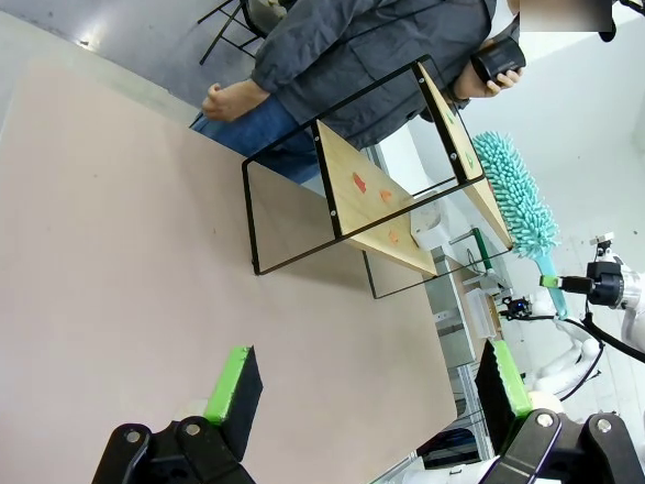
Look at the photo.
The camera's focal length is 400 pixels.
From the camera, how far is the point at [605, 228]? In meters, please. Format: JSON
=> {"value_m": 2.88}
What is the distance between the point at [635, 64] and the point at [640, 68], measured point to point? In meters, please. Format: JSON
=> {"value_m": 0.08}
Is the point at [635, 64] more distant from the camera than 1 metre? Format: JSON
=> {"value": true}
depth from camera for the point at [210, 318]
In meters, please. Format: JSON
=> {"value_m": 0.50}
